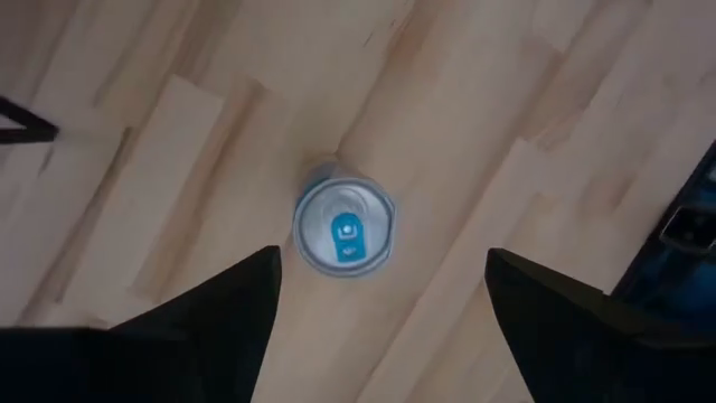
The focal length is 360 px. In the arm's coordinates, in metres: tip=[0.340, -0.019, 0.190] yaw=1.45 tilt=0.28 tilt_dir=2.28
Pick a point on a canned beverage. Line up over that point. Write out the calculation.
Canned beverage: at (344, 217)
Spot straight below the gripper: (355, 226)
Offset right in the image ≈ -0.006 m
Offset up in the image ≈ 0.004 m
Image right, in the arm's axes = (cos(yaw), sin(yaw)) = (cos(1.45), sin(1.45)) = (0.121, 0.993)
Image up, in the arm's axes = (-sin(yaw), cos(yaw)) = (-0.993, 0.121)
Move = offset right × image right + offset up × image up = -0.006 × (0.121, 0.993) + 0.004 × (-0.993, 0.121) = (-0.005, -0.005) m
New position = tip + move = (0.340, -0.019) + (-0.005, -0.005) = (0.335, -0.024) m
Distance to move = √((-0.005)² + (-0.005)²) = 0.007 m
Lined up already (within 0.02 m)? 0.007 < 0.02, so yes
